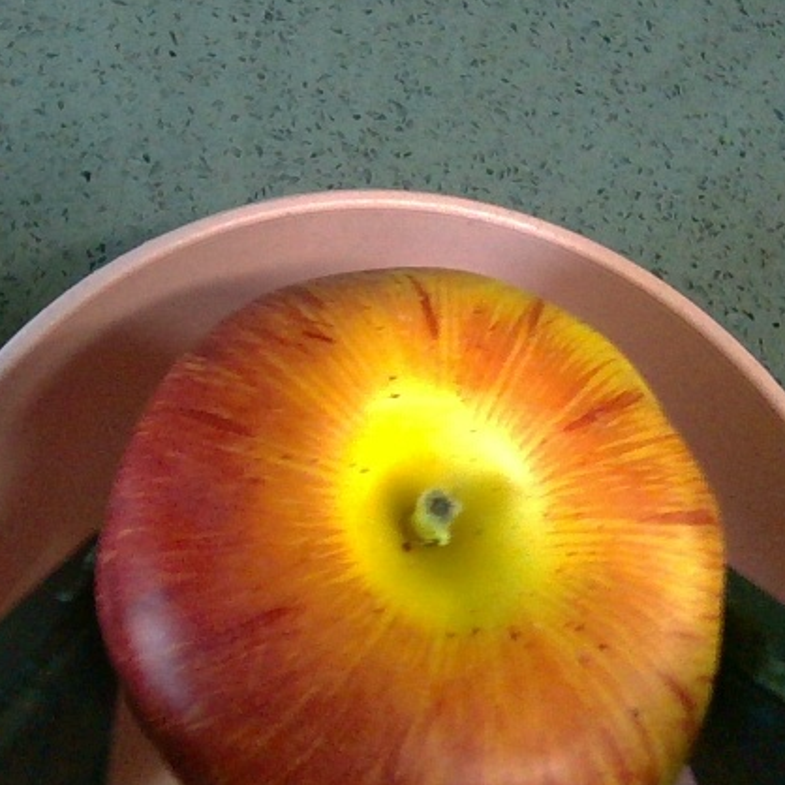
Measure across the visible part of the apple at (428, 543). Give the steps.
Actual size ≈ 6.2 cm
Edge pixels: (100, 543), (722, 543)
Apparent size = 722 - 100 = 622 px
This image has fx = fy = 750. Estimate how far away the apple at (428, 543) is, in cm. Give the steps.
Distance = focal length × actual size / apparent size = 750 × 6.2 / 622 = 7.5 cm
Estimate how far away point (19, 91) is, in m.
0.18
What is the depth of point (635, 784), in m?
0.07
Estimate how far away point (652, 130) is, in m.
0.20
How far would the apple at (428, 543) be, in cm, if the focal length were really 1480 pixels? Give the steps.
Distance = focal length × actual size / apparent size = 1480 × 6.2 / 622 = 14.8 cm
